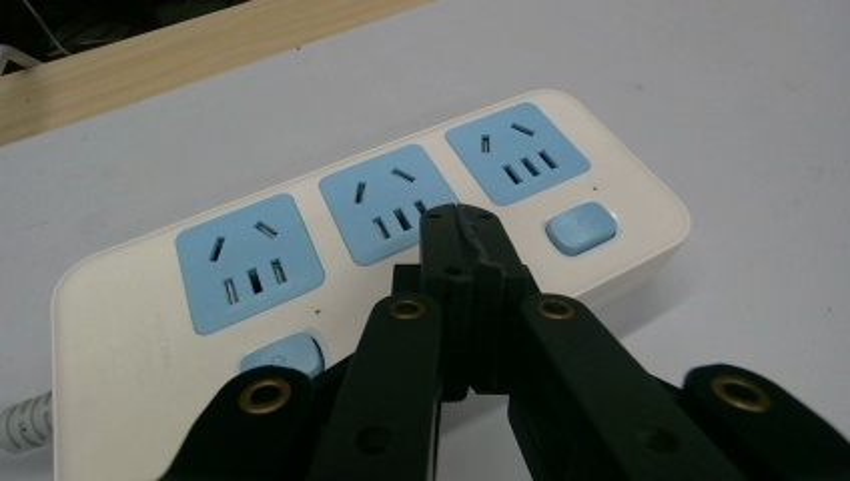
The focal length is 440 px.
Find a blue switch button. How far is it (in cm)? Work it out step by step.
Location: (582, 225)
Endpoints: (571, 208), (591, 248)
Apparent span = √((591 − 571)² + (248 − 208)²) = 45 px
Actual span ≈ 1.2 cm
Distance from the camera = focal length × actual span ÷ apparent span = 440 × 1.2 ÷ 45 = 11.7 cm
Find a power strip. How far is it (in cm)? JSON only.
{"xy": [239, 291], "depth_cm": 11.0}
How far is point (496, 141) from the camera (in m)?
0.135
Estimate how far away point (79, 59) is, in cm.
25.8
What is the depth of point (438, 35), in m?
0.218
